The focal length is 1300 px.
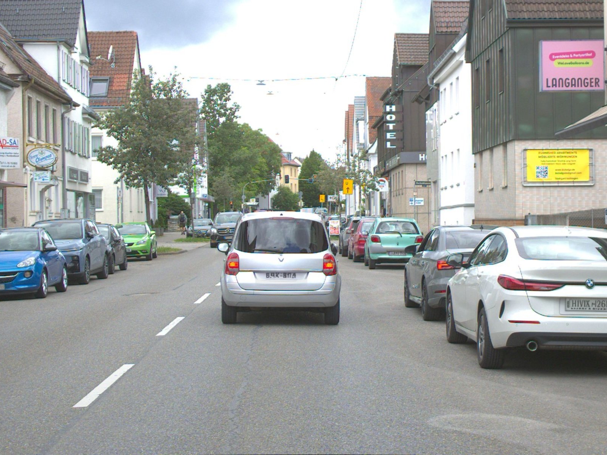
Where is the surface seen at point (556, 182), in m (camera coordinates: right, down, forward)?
(7.27, -1.28, 37.32)

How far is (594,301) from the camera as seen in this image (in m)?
12.1

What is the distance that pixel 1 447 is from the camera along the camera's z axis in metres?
8.69

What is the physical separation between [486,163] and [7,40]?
1786 centimetres

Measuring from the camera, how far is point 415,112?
73058 mm

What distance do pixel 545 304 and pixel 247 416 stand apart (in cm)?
359

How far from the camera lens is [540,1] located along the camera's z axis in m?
37.5

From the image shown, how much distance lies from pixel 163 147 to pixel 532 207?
72.8 ft

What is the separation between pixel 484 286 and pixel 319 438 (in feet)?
16.4

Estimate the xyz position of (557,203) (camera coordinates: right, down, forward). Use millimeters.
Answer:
(7284, -680, 37339)

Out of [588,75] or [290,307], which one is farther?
[588,75]

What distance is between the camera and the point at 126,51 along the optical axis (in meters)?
76.2

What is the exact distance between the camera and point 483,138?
48194 mm

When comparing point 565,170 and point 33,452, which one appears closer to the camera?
point 33,452

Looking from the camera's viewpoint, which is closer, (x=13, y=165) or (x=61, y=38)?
(x=13, y=165)

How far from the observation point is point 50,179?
46083 millimetres

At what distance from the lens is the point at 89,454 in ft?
27.2

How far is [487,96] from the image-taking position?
44.3m

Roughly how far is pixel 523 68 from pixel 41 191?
18.0 m

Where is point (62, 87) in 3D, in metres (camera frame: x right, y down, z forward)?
(-9.08, -5.23, 48.83)

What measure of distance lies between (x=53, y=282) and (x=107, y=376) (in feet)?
46.7

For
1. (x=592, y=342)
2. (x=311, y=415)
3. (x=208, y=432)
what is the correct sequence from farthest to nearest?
1. (x=592, y=342)
2. (x=311, y=415)
3. (x=208, y=432)

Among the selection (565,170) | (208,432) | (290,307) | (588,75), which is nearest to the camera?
(208,432)
